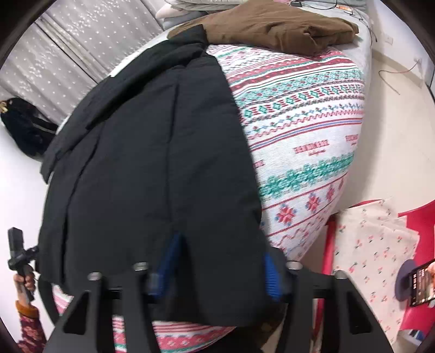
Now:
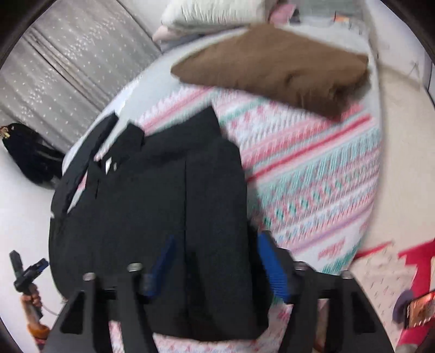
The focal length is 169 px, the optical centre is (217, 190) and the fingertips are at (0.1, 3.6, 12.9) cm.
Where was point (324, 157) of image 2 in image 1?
[299, 78]
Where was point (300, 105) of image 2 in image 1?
[279, 48]
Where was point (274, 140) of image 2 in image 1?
[251, 67]
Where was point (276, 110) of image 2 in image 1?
[256, 52]
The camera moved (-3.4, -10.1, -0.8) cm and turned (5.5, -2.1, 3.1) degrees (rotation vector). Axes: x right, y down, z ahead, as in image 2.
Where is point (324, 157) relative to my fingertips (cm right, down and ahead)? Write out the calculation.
In image 1: (299, 78)
Lens distortion: too large to triangulate
Depth ≈ 19.4 cm
Right of the camera ≈ 14.5 cm
Down from the camera ≈ -4.4 cm
From the fingertips = (right, down, depth) − fingertips = (14.5, -4.4, 19.4) − (0.1, 3.6, 12.9) = (14.4, -8.0, 6.5) cm
Would closing now pinch that exact spot? no
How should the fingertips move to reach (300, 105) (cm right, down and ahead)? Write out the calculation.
In image 1: (279, 48)
Lens distortion: too large to triangulate
Depth ≈ 23.6 cm
Right of the camera ≈ 14.0 cm
Down from the camera ≈ -14.5 cm
From the fingertips = (right, down, depth) − fingertips = (14.0, -14.5, 23.6) − (0.1, 3.6, 12.9) = (13.9, -18.1, 10.7) cm
Would closing now pinch that exact spot? no
